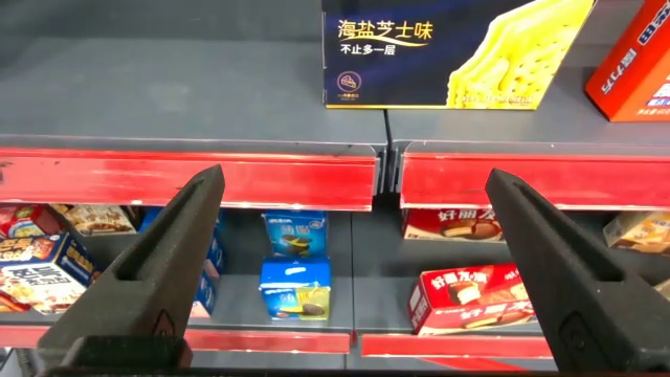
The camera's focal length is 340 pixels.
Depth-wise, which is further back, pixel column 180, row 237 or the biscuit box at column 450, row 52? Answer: biscuit box at column 450, row 52
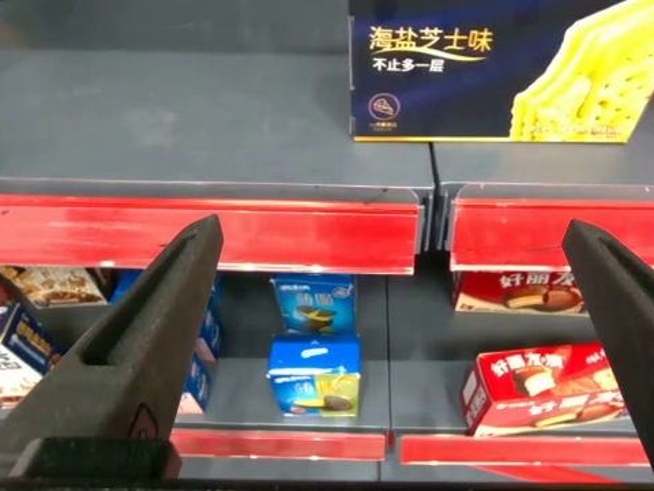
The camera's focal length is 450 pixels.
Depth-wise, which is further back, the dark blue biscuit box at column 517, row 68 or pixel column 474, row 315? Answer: pixel column 474, row 315
